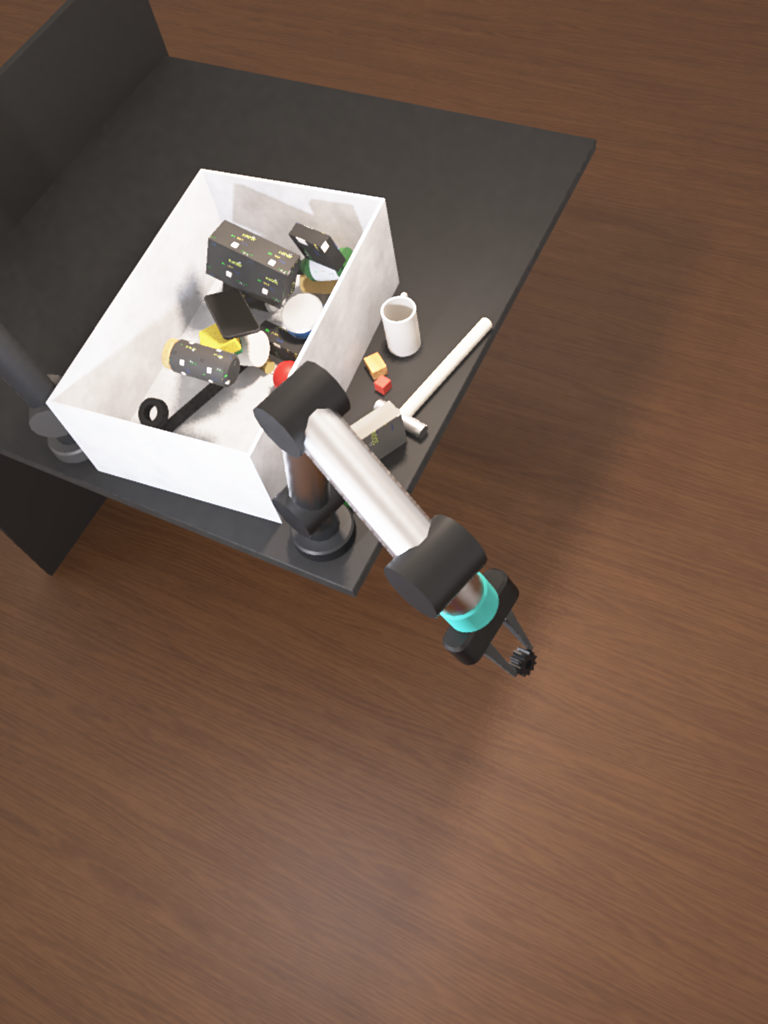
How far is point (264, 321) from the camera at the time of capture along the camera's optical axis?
5.913 ft

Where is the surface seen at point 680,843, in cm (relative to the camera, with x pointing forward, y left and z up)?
(208.3, -68.8, -76.9)

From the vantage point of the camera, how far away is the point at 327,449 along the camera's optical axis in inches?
44.60

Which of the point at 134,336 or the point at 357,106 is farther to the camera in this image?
the point at 357,106

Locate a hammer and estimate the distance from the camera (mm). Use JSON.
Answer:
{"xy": [438, 379], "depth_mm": 1707}

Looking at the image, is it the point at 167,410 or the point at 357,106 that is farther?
the point at 357,106

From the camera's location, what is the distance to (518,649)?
1.300 m

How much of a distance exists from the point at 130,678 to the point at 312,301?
127.4 centimetres

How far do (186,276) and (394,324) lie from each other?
1.533 ft

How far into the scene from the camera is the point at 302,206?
1777 mm

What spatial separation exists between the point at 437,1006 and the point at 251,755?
73.8 centimetres

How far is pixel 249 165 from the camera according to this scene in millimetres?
2126

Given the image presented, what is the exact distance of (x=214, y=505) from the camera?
1663 millimetres

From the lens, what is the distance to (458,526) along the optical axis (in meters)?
1.085

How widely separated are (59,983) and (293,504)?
4.771 feet

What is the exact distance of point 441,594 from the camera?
1.068 m

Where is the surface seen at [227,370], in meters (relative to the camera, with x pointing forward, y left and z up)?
(1.581, 0.276, 0.249)
